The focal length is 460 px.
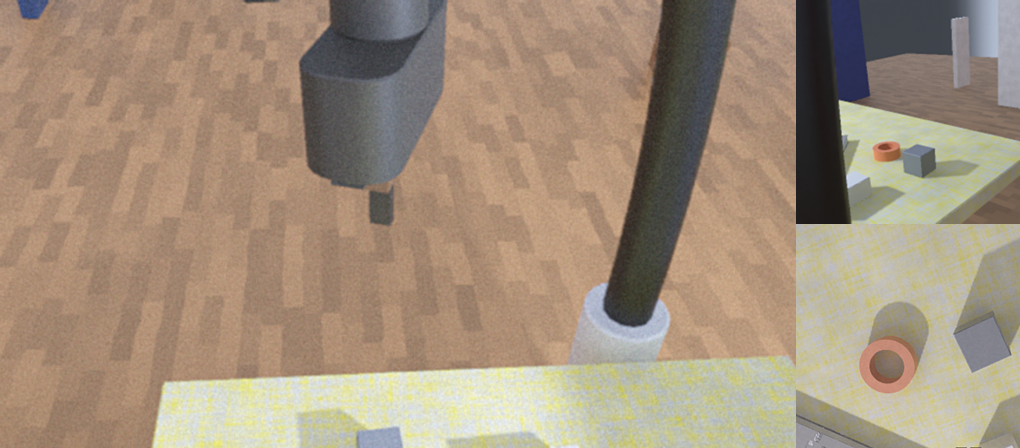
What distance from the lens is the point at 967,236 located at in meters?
0.416

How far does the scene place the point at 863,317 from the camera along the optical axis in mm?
445

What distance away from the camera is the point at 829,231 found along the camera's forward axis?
17.19 inches

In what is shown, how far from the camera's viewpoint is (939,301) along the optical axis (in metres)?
0.431

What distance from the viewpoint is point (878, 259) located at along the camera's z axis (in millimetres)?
434

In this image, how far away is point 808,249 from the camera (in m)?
0.443

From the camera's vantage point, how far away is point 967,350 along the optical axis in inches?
15.56

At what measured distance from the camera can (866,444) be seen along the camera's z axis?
1.532 feet
